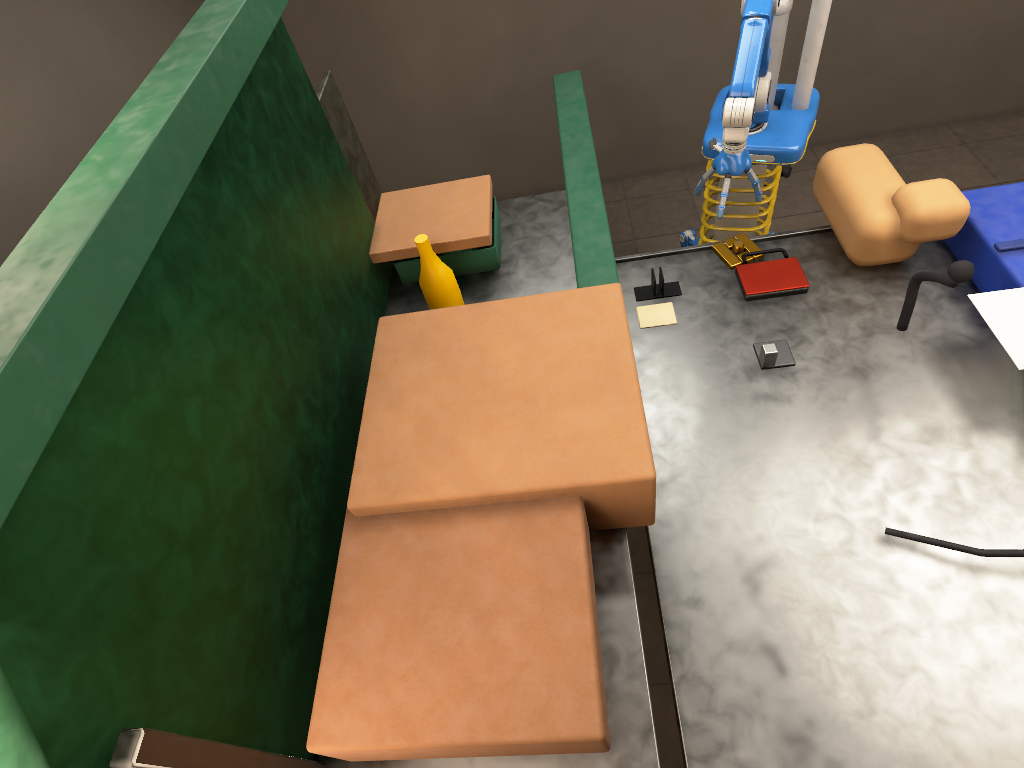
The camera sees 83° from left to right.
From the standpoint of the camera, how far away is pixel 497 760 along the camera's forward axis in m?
1.029

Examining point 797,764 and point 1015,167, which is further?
point 1015,167

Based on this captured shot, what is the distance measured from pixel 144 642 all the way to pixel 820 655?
118.1cm

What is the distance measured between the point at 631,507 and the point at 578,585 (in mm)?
217

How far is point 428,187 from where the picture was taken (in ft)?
6.042

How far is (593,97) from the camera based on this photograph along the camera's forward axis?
3.097 metres

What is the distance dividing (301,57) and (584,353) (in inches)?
101.62

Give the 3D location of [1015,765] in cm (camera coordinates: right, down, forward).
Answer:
(87.4, 66.2, 101.2)

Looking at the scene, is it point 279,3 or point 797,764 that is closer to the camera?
point 797,764

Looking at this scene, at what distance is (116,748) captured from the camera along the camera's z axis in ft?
2.214

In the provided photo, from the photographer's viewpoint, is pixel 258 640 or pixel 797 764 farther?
pixel 797 764

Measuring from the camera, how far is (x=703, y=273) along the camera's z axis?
184.1cm

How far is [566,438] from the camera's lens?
1.140 meters

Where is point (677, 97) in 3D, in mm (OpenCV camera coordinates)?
(881, -1525, 3103)

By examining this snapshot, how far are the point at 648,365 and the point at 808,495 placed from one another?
0.532 meters

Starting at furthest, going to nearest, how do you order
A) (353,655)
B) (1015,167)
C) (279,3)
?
(1015,167) → (279,3) → (353,655)

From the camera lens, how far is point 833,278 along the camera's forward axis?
1733 mm

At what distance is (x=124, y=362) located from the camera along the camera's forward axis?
75.9 cm

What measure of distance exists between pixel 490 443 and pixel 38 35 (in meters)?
1.692

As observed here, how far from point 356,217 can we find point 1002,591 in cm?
173.9

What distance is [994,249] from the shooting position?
153.0 centimetres

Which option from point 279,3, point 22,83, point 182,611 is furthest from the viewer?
point 22,83

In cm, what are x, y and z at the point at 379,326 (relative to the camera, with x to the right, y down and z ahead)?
(-32.5, -14.1, 142.8)
